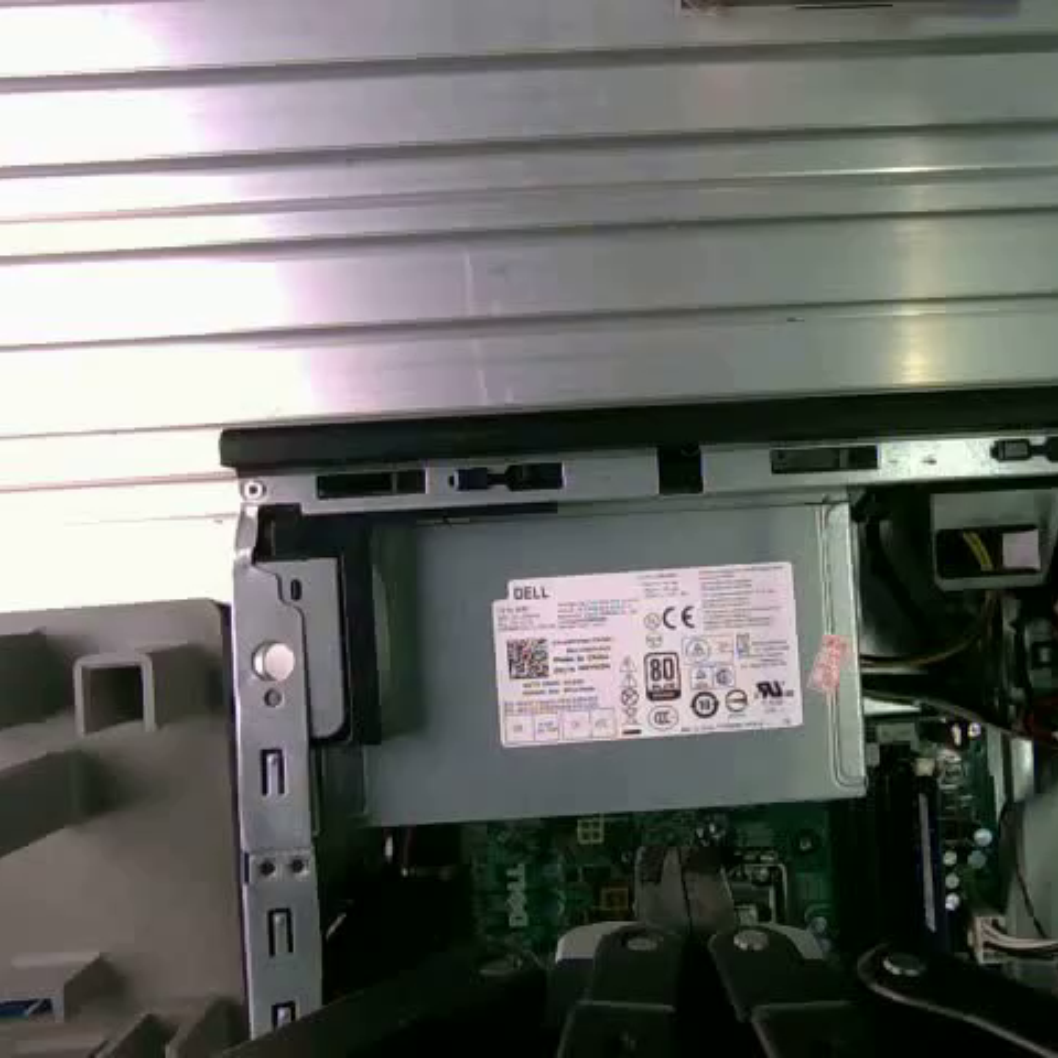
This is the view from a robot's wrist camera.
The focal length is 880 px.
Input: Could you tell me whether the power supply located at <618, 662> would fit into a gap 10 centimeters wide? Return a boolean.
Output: true
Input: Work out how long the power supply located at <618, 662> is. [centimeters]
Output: 11.2 centimeters
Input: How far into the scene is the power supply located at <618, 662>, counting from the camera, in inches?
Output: 8.8 inches
